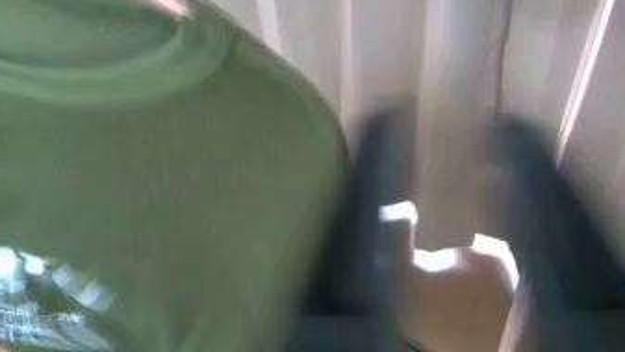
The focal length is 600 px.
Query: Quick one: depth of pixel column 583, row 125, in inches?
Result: I'd estimate 32.6 inches.
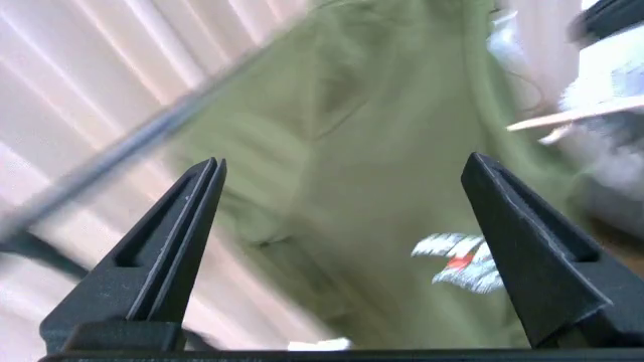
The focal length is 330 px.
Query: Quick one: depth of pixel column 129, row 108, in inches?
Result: I'd estimate 25.9 inches.
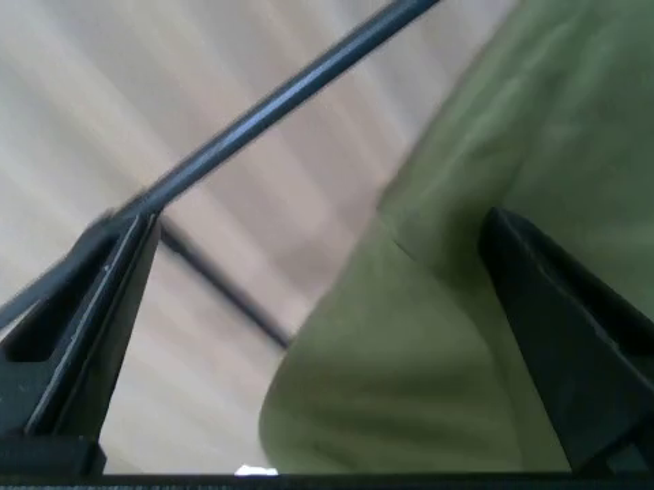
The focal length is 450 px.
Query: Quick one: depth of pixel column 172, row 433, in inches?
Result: I'd estimate 45.5 inches.
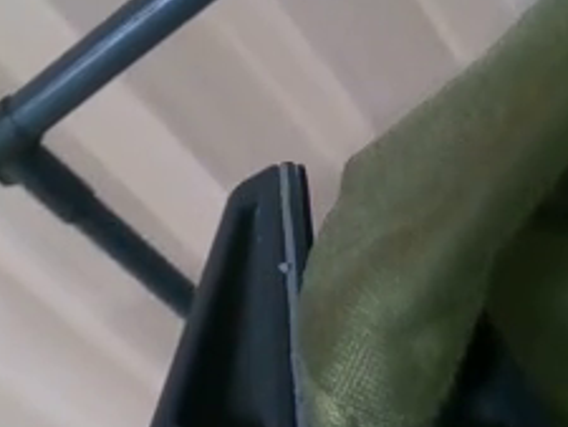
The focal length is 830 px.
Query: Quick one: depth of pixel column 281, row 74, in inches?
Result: I'd estimate 30.3 inches.
